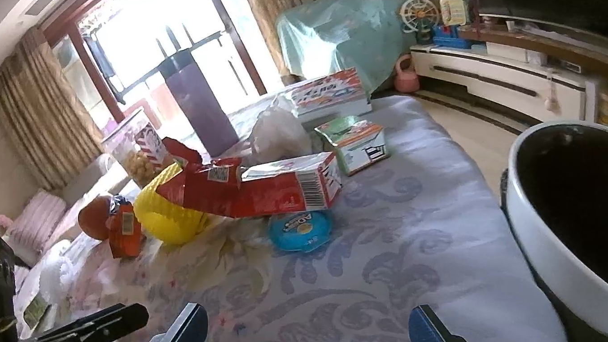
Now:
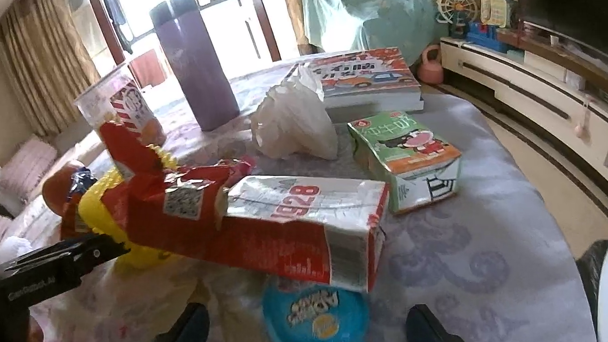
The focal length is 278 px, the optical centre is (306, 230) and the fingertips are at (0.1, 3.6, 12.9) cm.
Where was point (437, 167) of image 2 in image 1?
[369, 139]
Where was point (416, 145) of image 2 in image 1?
[355, 130]
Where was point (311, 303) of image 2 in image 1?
[296, 220]
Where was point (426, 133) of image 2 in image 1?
[363, 122]
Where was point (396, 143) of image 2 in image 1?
[344, 132]
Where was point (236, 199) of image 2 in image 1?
[247, 176]
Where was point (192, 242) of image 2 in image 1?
[223, 201]
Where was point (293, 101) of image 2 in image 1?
[276, 120]
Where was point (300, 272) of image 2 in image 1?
[288, 206]
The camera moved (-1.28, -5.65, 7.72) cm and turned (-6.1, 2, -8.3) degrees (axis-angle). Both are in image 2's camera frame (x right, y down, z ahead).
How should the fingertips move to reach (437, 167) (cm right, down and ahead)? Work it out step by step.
Match in image 1: (369, 139)
Lens distortion: too large to triangulate
Depth by eye ≈ 13.2 cm
Right of the camera ≈ 6.9 cm
Down from the camera ≈ -3.3 cm
Offset = (right, down, depth) - fingertips = (6.9, -3.3, 13.2) - (0.1, 3.6, 12.9) = (6.8, -6.9, 0.3) cm
Between the fingers? no
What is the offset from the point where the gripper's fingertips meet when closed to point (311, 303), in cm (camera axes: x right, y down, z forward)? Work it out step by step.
Match in image 1: (296, 220)
Lens distortion: small
Corrected for the turn = (296, 220) rotated by (6.1, -2, 8.3) degrees = (290, 188)
Parallax in y = 188 - 303 = -115 px
Pixels from centre = 188 - 230 = -42 px
Depth = (focal length · move down - pixels from centre · move ahead) / parallax = (278 · (-5.65) - (-42) · 7.72) / (-115) = (-1570.7 - (-324.24)) / (-115) = -1246.46 / (-115) = 10.8 cm
Right of the camera = (x - centre x) · depth / focal length = (311 - 306) · 10.8 / 278 = 0.2 cm
Down from the camera = (y - centre y) · depth / focal length = (303 - 230) · 10.8 / 278 = 2.8 cm
Offset = (right, down, depth) - fingertips = (0.2, 2.8, 10.8) - (0.1, 3.6, 12.9) = (0.1, -0.8, -2.1) cm
Between the fingers? maybe
